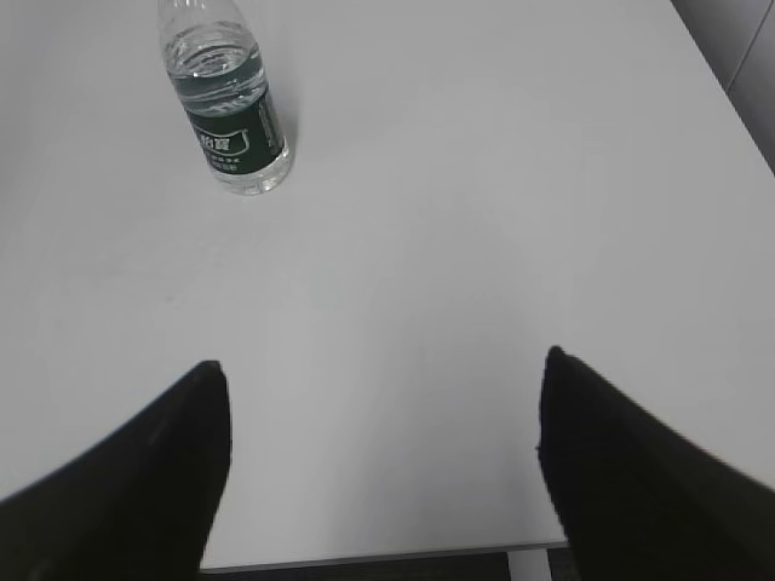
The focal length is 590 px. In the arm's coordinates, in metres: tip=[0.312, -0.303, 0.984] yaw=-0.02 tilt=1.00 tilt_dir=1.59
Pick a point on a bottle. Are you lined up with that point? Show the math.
Bottle: at (211, 55)
Going straight down, the gripper lands at: (402, 546)
Gap right in the image ≈ -0.105 m
Gap up in the image ≈ 0.257 m
Image right, in the arm's axes = (cos(yaw), sin(yaw)) = (cos(-0.02), sin(-0.02)) = (1.000, -0.020)
Image up, in the arm's axes = (-sin(yaw), cos(yaw)) = (0.020, 1.000)
Move = gap right * image right + gap up * image up = -0.105 * (1.000, -0.020) + 0.257 * (0.020, 1.000) = (-0.100, 0.259) m
Target = tip + move = (0.312, -0.303) + (-0.100, 0.259) = (0.212, -0.044) m
Distance to move = sqrt((-0.100)^2 + 0.259^2) = 0.278 m
Lined up (within 0.02 m)? 0.278 >= 0.02, so no
